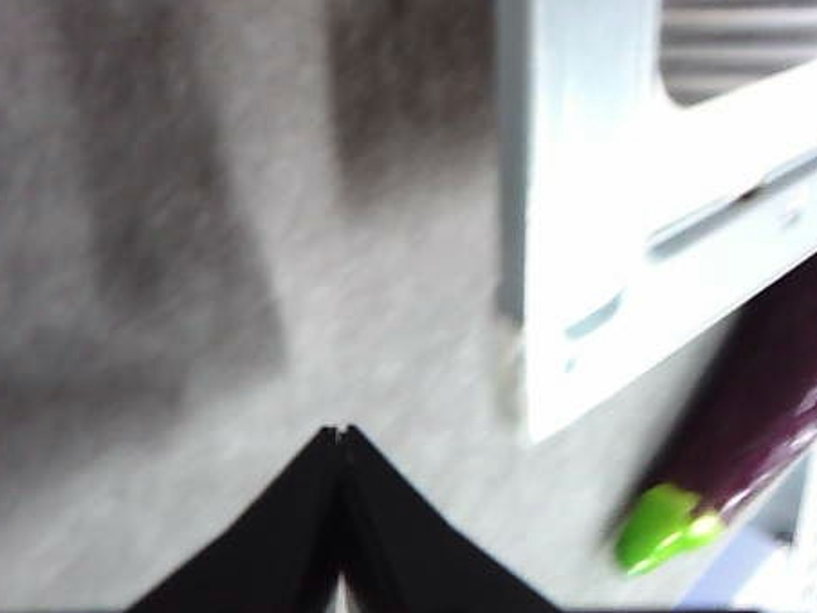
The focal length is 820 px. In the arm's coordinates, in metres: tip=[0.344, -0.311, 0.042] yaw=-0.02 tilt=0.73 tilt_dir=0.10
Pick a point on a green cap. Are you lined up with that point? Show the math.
Green cap: at (662, 529)
Where the gripper would land if lowered vertically: (236, 423)
Error right in the picture ≈ 0.151 m
Error up in the picture ≈ -0.081 m
Picture right, in the arm's axes = (cos(yaw), sin(yaw)) = (cos(-0.02), sin(-0.02)) = (1.000, -0.020)
Picture up, in the arm's axes = (-sin(yaw), cos(yaw)) = (0.020, 1.000)
Move = error right * picture right + error up * picture up = 0.151 * (1.000, -0.020) + (-0.081) * (0.020, 1.000) = (0.149, -0.084) m
Goal = tip + move = (0.344, -0.311) + (0.149, -0.084) = (0.493, -0.395) m
Distance to move = sqrt(0.149^2 + (-0.084)^2) = 0.171 m
Lined up (within 0.02 m)? 0.171 >= 0.02, so no
